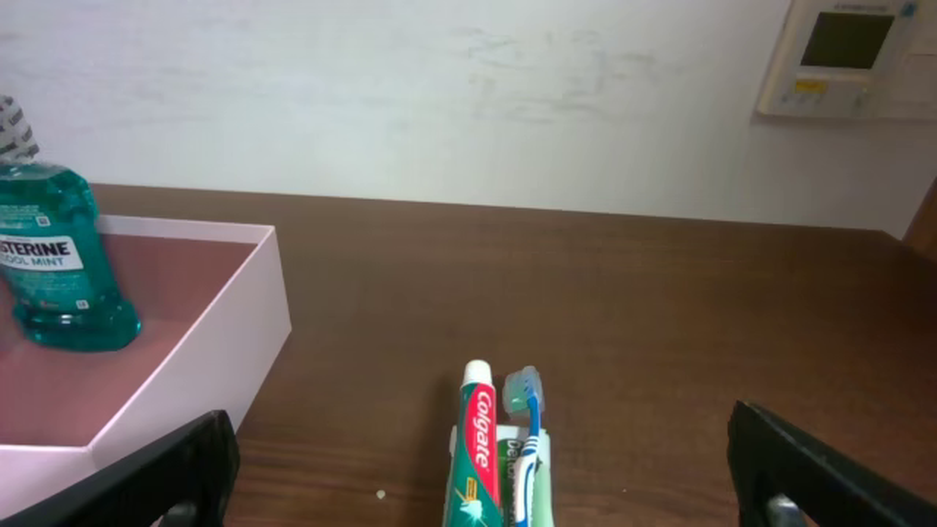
(1) Would moving the gripper 11 cm in its pointing direction leave it still before the toothpaste tube at [473, 492]?
Solution: No.
(2) I'm trying to aim at the toothpaste tube at [473, 492] — tell me the sideways and up/down shift.
Solution: 0.4 cm right; 11.5 cm down.
